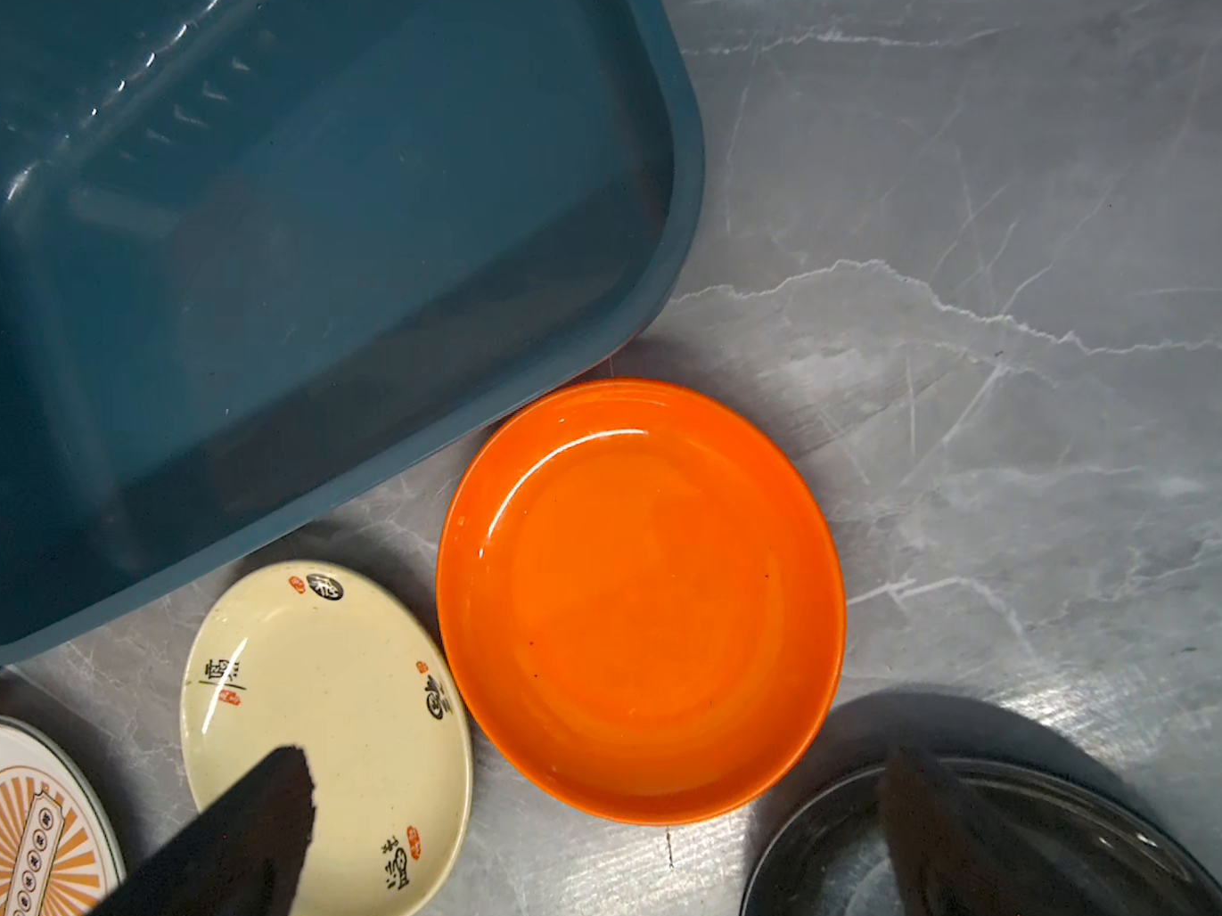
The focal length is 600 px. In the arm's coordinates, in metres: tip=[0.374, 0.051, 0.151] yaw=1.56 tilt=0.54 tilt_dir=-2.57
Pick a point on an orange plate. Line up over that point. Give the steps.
Orange plate: pixel (639, 601)
Spot straight below the gripper: (702, 570)
Gap right in the picture ~ -0.025 m
Gap up in the picture ~ -0.013 m
Picture right, in the arm's axes = (cos(yaw), sin(yaw)) = (cos(1.56), sin(1.56)) = (0.011, 1.000)
Picture up, in the arm's axes = (-sin(yaw), cos(yaw)) = (-1.000, 0.011)
Move = gap right * picture right + gap up * picture up = -0.025 * (0.011, 1.000) + (-0.013) * (-1.000, 0.011) = (0.013, -0.025) m
Target = tip + move = (0.374, 0.051) + (0.013, -0.025) = (0.387, 0.026) m
Distance to move = sqrt(0.013**2 + (-0.025)**2) = 0.028 m
Lined up to begin with (within 0.02 m)? 0.028 >= 0.02, so no
